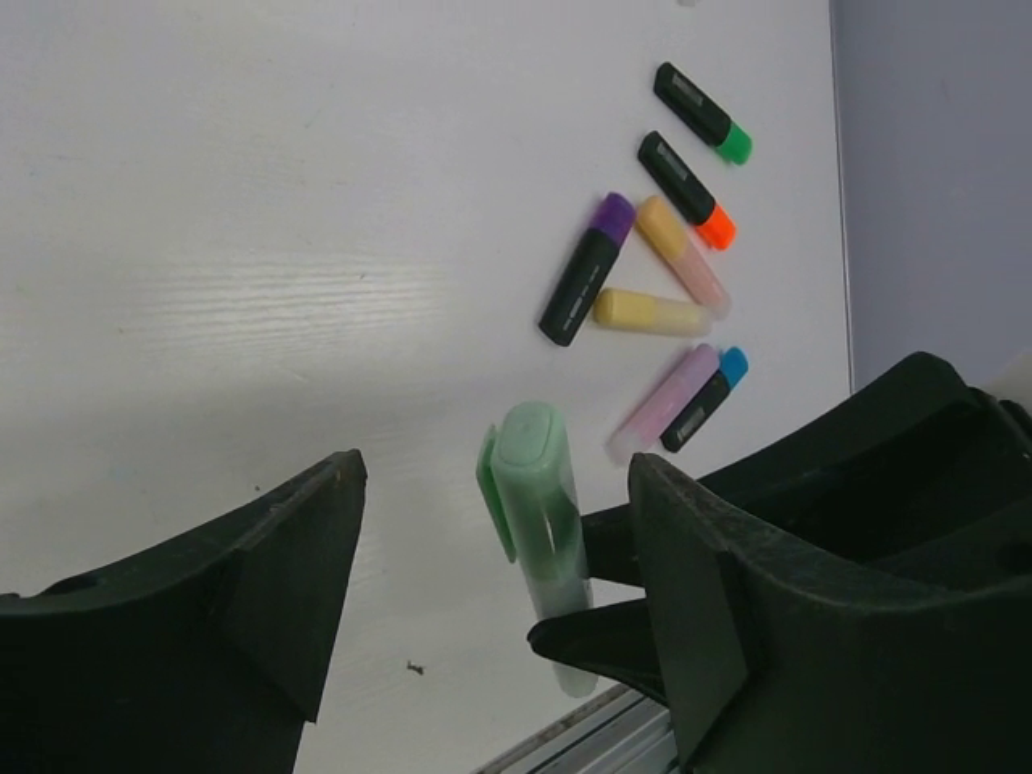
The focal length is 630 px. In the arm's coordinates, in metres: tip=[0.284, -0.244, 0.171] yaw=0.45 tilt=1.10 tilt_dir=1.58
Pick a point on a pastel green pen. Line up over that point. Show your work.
Pastel green pen: pixel (524, 471)
Spot straight below the gripper: (495, 464)
Offset right in the picture ≈ -0.009 m (measured in the arm's xy plane; from this camera angle, the point appears right of the landing spot)
Offset up in the picture ≈ 0.000 m
Picture right, in the arm's axes = (cos(yaw), sin(yaw)) = (cos(0.45), sin(0.45)) = (0.900, 0.435)
Picture up, in the arm's axes = (-sin(yaw), cos(yaw)) = (-0.435, 0.900)
Move = offset right * picture right + offset up * picture up = -0.009 * (0.900, 0.435) + 0.000 * (-0.435, 0.900) = (-0.008, -0.004) m
New position = tip + move = (0.284, -0.244) + (-0.008, -0.004) = (0.276, -0.248) m
Distance to move = sqrt((-0.008)^2 + (-0.004)^2) = 0.009 m
Lined up to begin with (within 0.02 m)? 0.009 < 0.02, so yes
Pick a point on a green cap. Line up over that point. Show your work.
Green cap: pixel (736, 145)
Spot straight below the gripper: (495, 464)
Offset right in the picture ≈ 0.341 m
Offset up in the picture ≈ 0.226 m
Picture right, in the arm's axes = (cos(yaw), sin(yaw)) = (cos(0.45), sin(0.45)) = (0.900, 0.435)
Picture up, in the arm's axes = (-sin(yaw), cos(yaw)) = (-0.435, 0.900)
Move = offset right * picture right + offset up * picture up = 0.341 * (0.900, 0.435) + 0.226 * (-0.435, 0.900) = (0.209, 0.352) m
New position = tip + move = (0.284, -0.244) + (0.209, 0.352) = (0.493, 0.108) m
Distance to move = sqrt(0.209^2 + 0.352^2) = 0.409 m
Lined up to begin with (within 0.02 m)? 0.409 >= 0.02, so no
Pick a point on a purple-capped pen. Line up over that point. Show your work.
Purple-capped pen: pixel (592, 258)
Spot straight below the gripper: (495, 464)
Offset right in the picture ≈ 0.185 m
Offset up in the picture ≈ 0.112 m
Picture right, in the arm's axes = (cos(yaw), sin(yaw)) = (cos(0.45), sin(0.45)) = (0.900, 0.435)
Picture up, in the arm's axes = (-sin(yaw), cos(yaw)) = (-0.435, 0.900)
Move = offset right * picture right + offset up * picture up = 0.185 * (0.900, 0.435) + 0.112 * (-0.435, 0.900) = (0.118, 0.181) m
New position = tip + move = (0.284, -0.244) + (0.118, 0.181) = (0.402, -0.063) m
Distance to move = sqrt(0.118^2 + 0.181^2) = 0.216 m
Lined up to begin with (within 0.02 m)? 0.216 >= 0.02, so no
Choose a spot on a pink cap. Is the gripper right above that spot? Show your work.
Pink cap: pixel (639, 434)
Spot straight below the gripper: (495, 464)
Offset right in the picture ≈ 0.238 m
Offset up in the picture ≈ 0.005 m
Picture right, in the arm's axes = (cos(yaw), sin(yaw)) = (cos(0.45), sin(0.45)) = (0.900, 0.435)
Picture up, in the arm's axes = (-sin(yaw), cos(yaw)) = (-0.435, 0.900)
Move = offset right * picture right + offset up * picture up = 0.238 * (0.900, 0.435) + 0.005 * (-0.435, 0.900) = (0.212, 0.108) m
New position = tip + move = (0.284, -0.244) + (0.212, 0.108) = (0.496, -0.136) m
Distance to move = sqrt(0.212^2 + 0.108^2) = 0.238 m
Lined up (within 0.02 m)? 0.238 >= 0.02, so no
